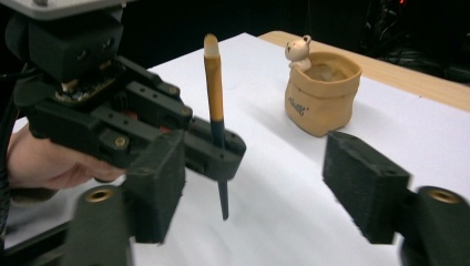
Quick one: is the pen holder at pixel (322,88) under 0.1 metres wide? yes
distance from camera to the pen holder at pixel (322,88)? 24.5 centimetres
